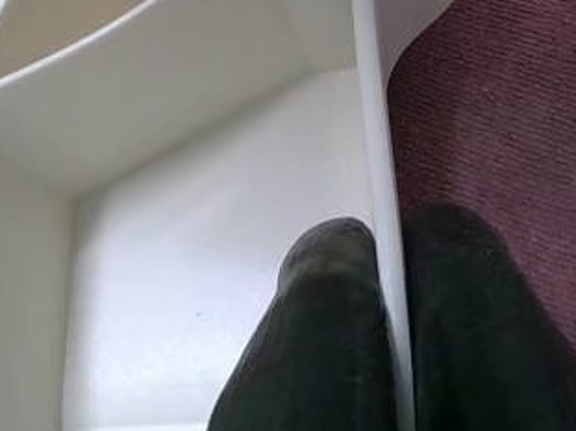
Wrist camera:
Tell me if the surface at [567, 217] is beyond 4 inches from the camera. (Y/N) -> Y
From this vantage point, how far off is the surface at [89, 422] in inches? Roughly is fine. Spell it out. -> Five inches
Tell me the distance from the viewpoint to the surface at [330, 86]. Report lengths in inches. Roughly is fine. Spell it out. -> Five inches
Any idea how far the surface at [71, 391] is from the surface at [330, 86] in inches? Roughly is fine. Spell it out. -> Three inches
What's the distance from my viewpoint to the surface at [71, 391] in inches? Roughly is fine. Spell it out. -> Five inches
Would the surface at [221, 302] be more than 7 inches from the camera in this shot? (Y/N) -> N
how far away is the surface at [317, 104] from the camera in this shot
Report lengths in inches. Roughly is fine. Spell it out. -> Five inches
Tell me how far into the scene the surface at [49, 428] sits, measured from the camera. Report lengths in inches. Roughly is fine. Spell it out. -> Five inches
